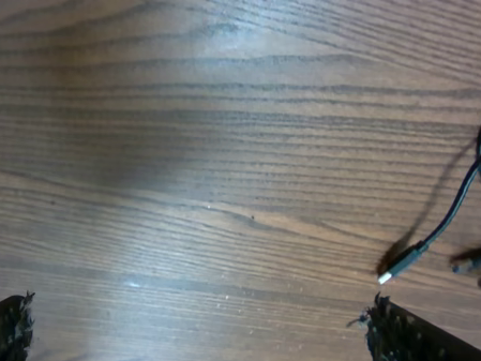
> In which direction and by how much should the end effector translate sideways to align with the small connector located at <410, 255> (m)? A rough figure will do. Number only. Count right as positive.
+0.18
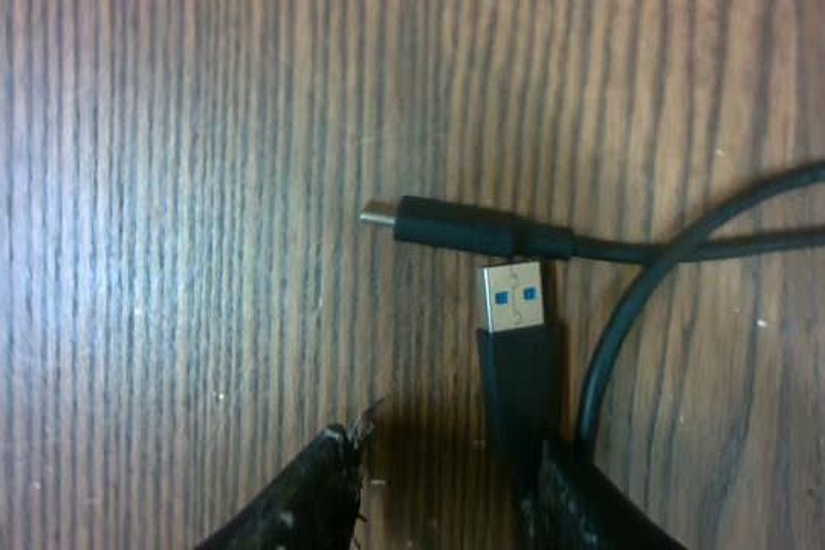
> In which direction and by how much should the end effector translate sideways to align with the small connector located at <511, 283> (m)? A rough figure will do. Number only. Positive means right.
+0.01
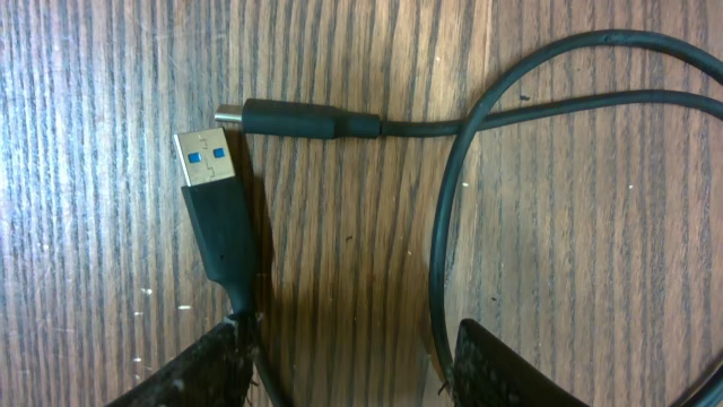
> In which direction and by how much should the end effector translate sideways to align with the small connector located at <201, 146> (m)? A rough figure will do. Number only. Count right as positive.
-0.04
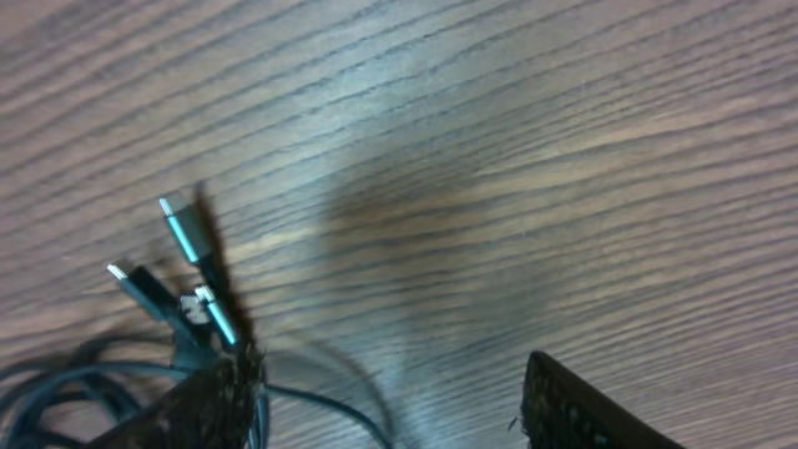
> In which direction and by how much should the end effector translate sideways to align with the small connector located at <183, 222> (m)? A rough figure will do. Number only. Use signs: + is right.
-0.09
